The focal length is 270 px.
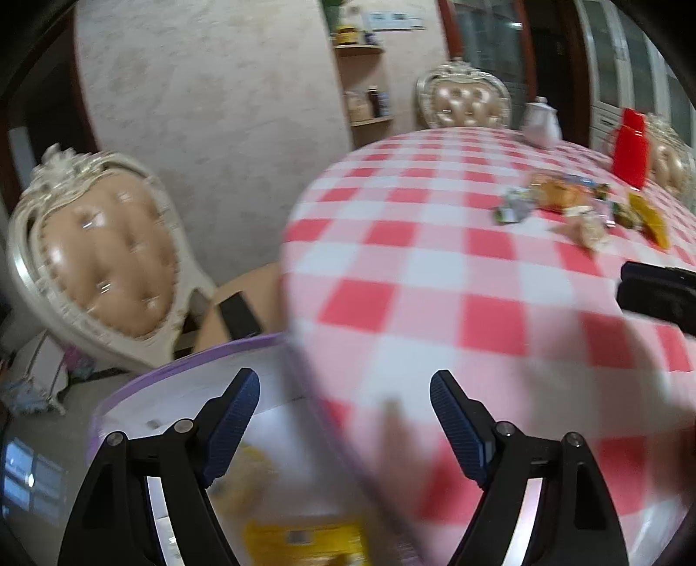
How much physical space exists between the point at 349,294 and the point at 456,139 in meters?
0.67

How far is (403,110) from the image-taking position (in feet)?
3.70

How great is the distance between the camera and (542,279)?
0.20 meters

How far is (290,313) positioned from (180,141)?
100.5 cm

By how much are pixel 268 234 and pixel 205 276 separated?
428 millimetres

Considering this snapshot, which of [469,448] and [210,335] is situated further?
[210,335]

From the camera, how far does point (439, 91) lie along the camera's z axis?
1.01m

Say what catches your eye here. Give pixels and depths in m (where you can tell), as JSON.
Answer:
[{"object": "snacks", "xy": [583, 205]}, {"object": "checked cloth", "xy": [435, 270], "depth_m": 0.231}, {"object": "red container", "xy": [631, 146]}]

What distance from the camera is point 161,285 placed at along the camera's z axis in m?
0.53

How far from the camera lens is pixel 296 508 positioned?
0.19m

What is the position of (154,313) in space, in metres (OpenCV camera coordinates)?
(-0.427, 0.032, 0.499)

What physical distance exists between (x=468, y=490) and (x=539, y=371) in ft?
0.30

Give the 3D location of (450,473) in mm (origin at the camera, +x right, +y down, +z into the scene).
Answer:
(58, 94, 114)

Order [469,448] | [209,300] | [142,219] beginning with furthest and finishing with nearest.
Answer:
1. [209,300]
2. [142,219]
3. [469,448]

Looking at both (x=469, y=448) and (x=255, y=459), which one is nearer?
(x=469, y=448)

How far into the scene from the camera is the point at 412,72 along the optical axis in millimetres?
994

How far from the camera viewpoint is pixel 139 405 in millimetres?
205

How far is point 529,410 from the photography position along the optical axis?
0.12 metres
